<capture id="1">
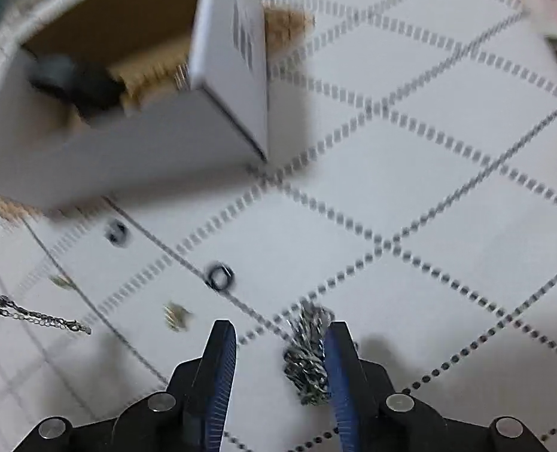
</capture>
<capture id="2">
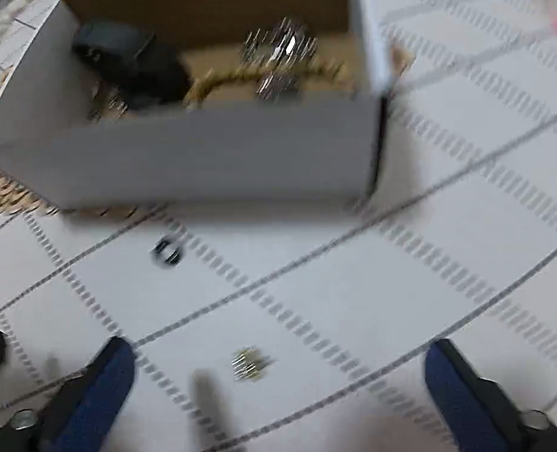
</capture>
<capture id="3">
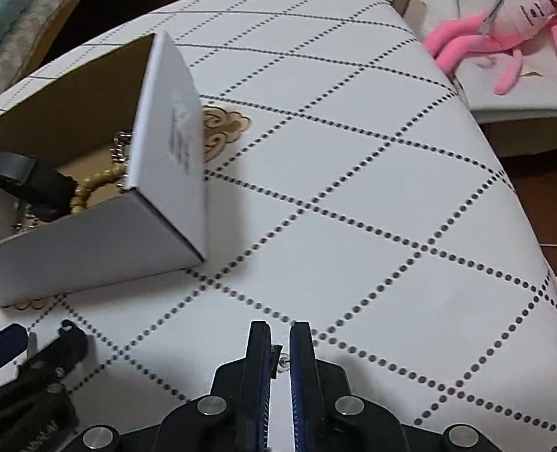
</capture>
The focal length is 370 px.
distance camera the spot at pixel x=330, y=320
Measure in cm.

15.9 centimetres

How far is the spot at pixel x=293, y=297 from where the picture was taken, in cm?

16.8 centimetres

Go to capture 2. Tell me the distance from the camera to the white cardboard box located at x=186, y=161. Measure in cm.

13.8 centimetres

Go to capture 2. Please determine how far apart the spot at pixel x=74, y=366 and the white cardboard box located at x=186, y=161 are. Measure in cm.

11.7 centimetres

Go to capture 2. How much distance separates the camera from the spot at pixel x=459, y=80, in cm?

17.8 centimetres

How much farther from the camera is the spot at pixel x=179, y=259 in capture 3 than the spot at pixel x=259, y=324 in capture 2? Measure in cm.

3.1 centimetres

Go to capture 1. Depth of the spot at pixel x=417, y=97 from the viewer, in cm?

16.3 centimetres

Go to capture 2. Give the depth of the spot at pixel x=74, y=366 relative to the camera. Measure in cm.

15.4 centimetres

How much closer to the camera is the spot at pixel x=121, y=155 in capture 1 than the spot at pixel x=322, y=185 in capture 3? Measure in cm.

3.2 centimetres

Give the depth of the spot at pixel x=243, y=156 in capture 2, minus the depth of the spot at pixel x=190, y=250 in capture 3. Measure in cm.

-3.9 centimetres

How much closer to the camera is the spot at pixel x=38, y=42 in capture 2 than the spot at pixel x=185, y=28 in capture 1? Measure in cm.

6.2 centimetres

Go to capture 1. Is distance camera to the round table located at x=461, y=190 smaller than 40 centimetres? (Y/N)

Y

